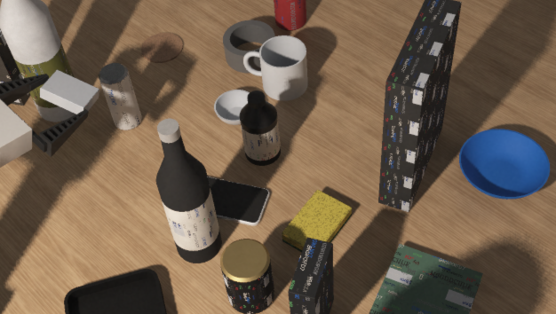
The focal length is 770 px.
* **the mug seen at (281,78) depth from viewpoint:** 5 ft
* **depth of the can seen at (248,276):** 4 ft
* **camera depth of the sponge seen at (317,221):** 4 ft
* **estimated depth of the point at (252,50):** 5 ft
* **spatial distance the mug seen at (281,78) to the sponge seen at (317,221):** 1 ft
